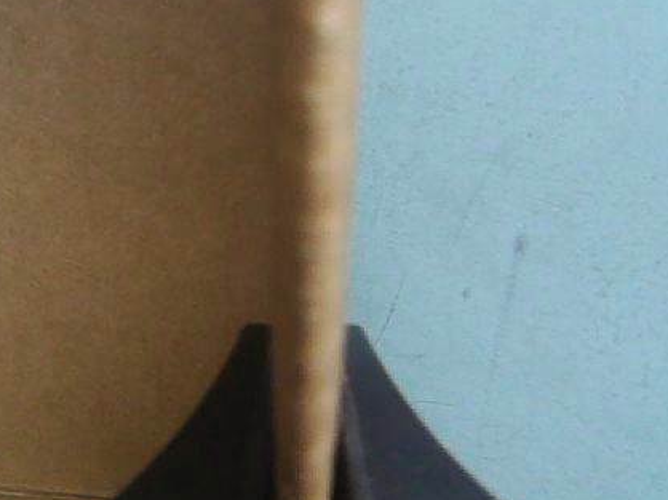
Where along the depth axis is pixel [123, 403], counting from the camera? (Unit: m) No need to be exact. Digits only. 0.20
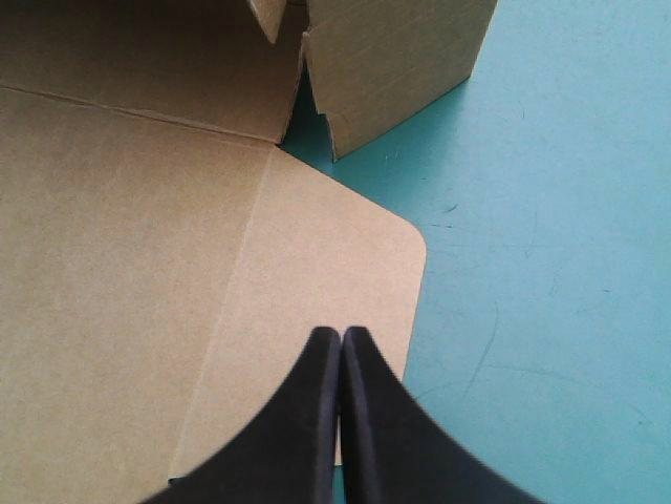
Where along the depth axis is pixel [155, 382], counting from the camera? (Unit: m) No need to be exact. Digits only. 0.26
